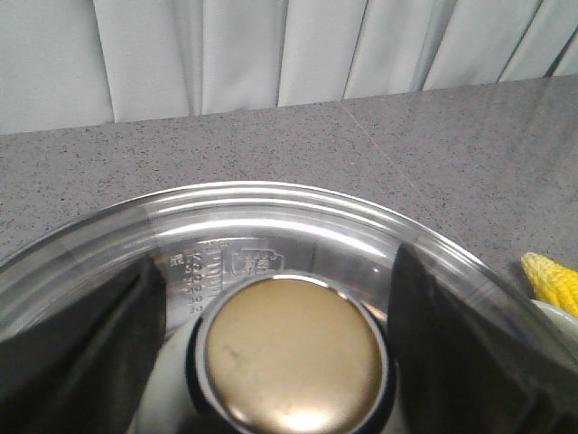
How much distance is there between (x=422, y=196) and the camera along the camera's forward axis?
45.1 centimetres

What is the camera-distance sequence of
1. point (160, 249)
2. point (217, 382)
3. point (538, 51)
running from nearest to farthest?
point (217, 382) → point (160, 249) → point (538, 51)

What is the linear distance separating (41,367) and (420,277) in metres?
0.077

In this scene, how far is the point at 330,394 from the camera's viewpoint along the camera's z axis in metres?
0.090

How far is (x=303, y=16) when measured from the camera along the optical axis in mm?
481

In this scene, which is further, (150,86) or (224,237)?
(150,86)

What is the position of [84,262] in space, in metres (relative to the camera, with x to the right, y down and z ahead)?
(-0.082, 0.026, 0.179)

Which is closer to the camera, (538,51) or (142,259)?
(142,259)

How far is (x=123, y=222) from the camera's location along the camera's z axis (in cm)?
19.6

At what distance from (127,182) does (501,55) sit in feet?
1.774

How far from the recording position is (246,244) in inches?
8.48

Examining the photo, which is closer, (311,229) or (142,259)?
(142,259)

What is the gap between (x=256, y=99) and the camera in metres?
0.536

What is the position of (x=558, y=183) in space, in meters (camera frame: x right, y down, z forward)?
(0.297, -0.014, 0.494)

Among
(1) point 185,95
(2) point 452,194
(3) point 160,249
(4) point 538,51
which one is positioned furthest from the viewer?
(4) point 538,51

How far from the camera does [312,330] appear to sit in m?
0.100

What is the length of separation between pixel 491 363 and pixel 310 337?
38 millimetres

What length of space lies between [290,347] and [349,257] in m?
0.119

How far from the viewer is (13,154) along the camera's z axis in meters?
0.427

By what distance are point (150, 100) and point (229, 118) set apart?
0.090 meters

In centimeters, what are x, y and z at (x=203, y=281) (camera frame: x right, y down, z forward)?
(-4.1, 4.0, 21.0)

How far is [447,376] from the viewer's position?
0.086 metres

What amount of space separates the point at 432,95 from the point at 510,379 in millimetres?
600
